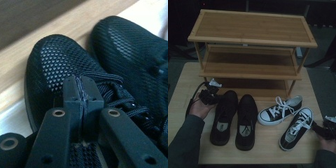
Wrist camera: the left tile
[request] Distance of the spot at pixel (64, 28) from the lens?
A) 116 mm
B) 55 mm
C) 243 mm
[reply] C)
[request] Depth to the spot at pixel (145, 90), please.
A) 397 mm
B) 169 mm
C) 259 mm
[reply] B)
[request] Tell me how far into the scene the spot at pixel (21, 117) sits, measured from the camera.
A) 731 mm
B) 182 mm
C) 365 mm
D) 1465 mm
[reply] B)
[request] what depth is the spot at pixel (13, 31) at
A) 486 mm
B) 221 mm
C) 149 mm
D) 328 mm
[reply] B)
[request] The spot at pixel (64, 113) is how far from the camera?
A) 74 mm
B) 148 mm
C) 296 mm
D) 37 mm
[reply] A)
[request] How far does the spot at pixel (117, 40) lie from the point of view of this shot?
A) 187 mm
B) 88 mm
C) 42 mm
D) 20 mm
[reply] A)
[request] How distant is the spot at pixel (6, 22) from the spot at pixel (13, 31)?
A) 23 mm
B) 48 mm
[reply] A)
